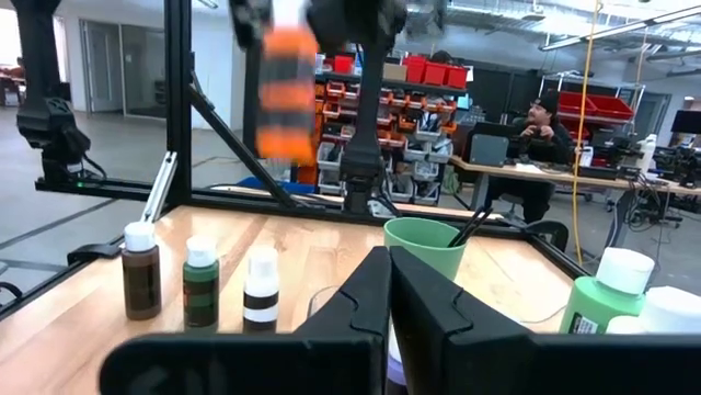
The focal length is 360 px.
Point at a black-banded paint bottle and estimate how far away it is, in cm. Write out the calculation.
Location: (261, 286)
Edge pixels: (244, 290), (278, 290)
Size in the image = 278 − 244 = 34 px
Physical size ≈ 3.1 cm
Distance from the camera = focal length × physical size ÷ size in the image = 360 × 3.1 ÷ 34 = 32.8 cm
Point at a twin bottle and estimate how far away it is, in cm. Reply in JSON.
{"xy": [139, 254], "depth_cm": 35.0}
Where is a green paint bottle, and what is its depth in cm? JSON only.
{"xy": [200, 268], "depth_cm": 33.6}
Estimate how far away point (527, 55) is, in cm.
431.3
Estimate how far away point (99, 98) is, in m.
4.732
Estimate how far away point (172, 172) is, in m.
0.657
